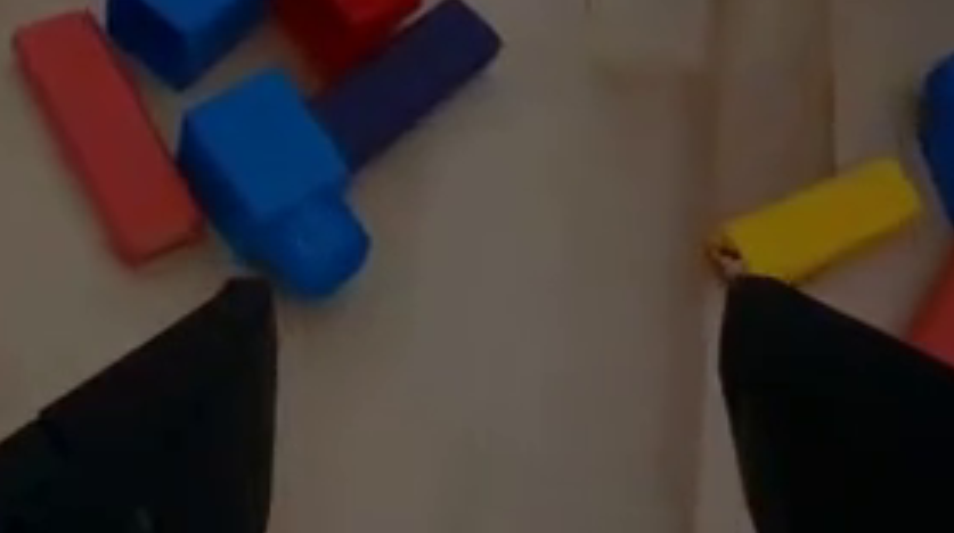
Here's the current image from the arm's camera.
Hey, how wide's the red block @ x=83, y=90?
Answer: 1.0in.
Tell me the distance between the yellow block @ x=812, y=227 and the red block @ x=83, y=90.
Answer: 9.0in.
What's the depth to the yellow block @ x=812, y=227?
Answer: 14.0in.
